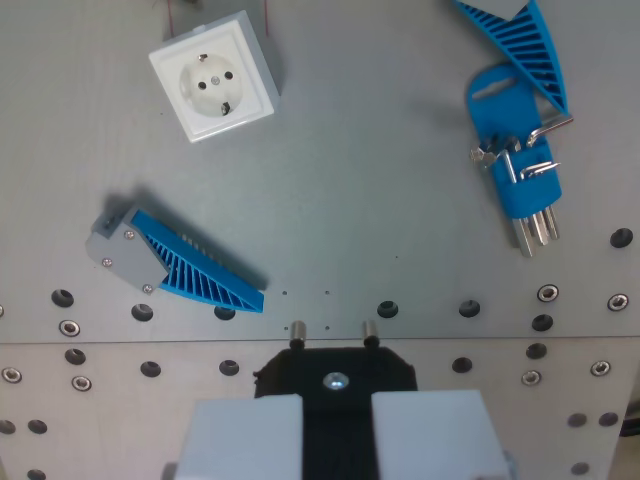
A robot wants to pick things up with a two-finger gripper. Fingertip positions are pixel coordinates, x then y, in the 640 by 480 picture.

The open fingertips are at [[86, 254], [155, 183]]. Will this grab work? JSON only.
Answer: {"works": false, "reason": "off_balance"}

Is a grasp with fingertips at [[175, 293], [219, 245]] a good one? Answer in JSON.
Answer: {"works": true}

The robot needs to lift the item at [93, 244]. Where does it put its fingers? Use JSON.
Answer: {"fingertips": [[158, 291], [204, 238]]}

